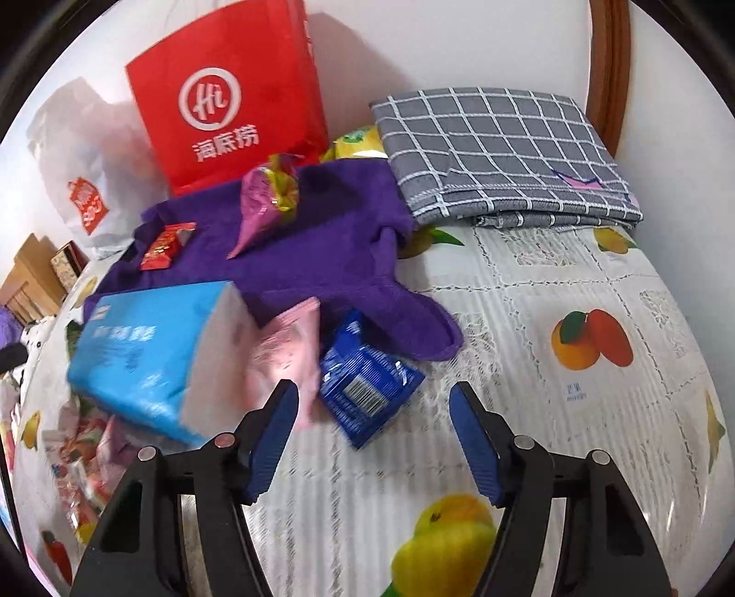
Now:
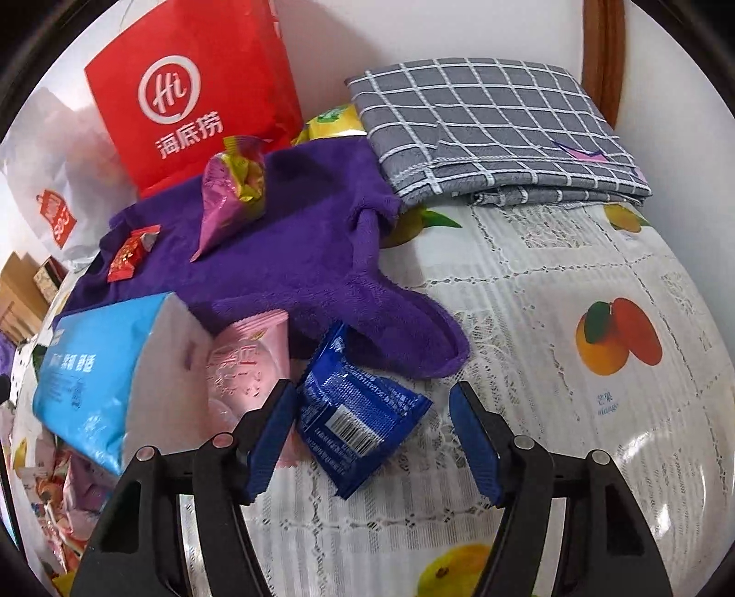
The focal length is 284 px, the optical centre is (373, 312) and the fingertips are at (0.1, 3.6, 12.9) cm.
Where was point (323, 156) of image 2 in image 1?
[348, 175]
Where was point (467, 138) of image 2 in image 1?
[474, 166]
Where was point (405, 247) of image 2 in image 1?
[416, 259]
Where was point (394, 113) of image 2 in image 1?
[412, 140]
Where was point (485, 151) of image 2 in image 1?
[489, 179]
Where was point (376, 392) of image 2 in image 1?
[385, 367]
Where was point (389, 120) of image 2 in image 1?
[407, 147]
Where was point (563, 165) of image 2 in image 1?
[558, 193]
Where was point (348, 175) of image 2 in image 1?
[371, 194]
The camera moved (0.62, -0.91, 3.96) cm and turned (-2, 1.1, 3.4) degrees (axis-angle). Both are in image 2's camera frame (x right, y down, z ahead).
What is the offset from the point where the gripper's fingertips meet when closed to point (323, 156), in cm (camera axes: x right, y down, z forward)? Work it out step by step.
In image 1: (348, 175)
Lens distortion: too large to triangulate
Depth ≈ 24.4 cm
Right of the camera ≈ -4.9 cm
Down from the camera ≈ -15.3 cm
Offset = (right, down, depth) - fingertips = (-4.9, -15.3, 24.4) - (0.1, 3.6, 12.9) = (-5.0, -18.9, 11.5) cm
Between the fingers? no
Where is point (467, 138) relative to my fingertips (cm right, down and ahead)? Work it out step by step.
In image 1: (474, 166)
Lens distortion: too large to triangulate
Depth ≈ 21.2 cm
Right of the camera ≈ 8.5 cm
Down from the camera ≈ -15.8 cm
Offset = (right, down, depth) - fingertips = (8.5, -15.8, 21.2) - (0.1, 3.6, 12.9) = (8.4, -19.4, 8.3) cm
Between the fingers? no
